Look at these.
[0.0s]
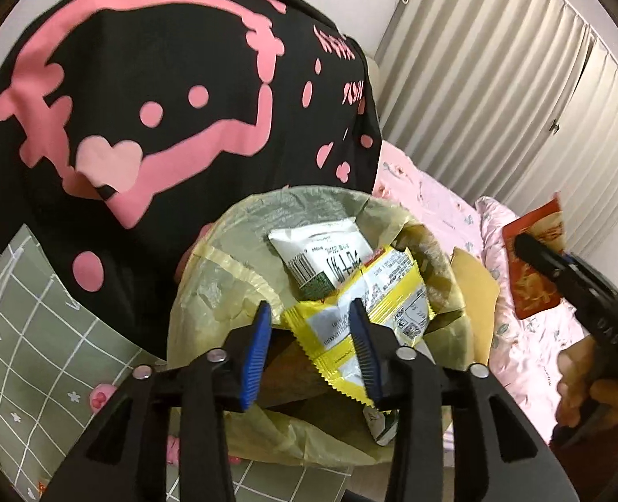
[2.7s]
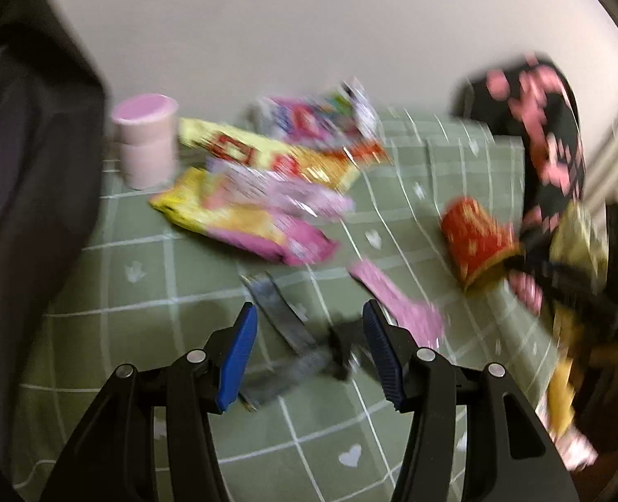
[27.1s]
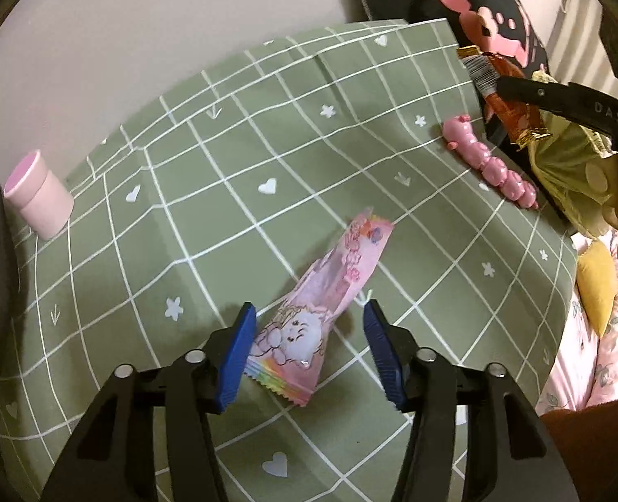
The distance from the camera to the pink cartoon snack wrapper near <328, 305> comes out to 12.1 cm.
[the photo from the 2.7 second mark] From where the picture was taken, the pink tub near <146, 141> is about 14.1 cm away.
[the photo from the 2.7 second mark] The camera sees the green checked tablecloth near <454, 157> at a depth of 26.1 cm.
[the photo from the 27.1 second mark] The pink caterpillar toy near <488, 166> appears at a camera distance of 20.2 cm.
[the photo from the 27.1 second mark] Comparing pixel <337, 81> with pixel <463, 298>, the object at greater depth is pixel <337, 81>.
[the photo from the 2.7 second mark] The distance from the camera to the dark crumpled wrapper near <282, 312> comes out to 15.7 cm.
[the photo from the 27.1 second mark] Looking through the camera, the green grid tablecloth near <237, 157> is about 18.7 cm away.
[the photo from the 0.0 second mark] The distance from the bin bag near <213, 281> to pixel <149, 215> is 9.7 cm.
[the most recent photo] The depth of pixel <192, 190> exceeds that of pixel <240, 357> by 7.9 cm.
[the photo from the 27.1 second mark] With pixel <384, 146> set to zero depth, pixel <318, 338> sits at -9.8 cm.
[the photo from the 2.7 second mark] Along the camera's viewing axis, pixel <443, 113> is 29.4 cm out.
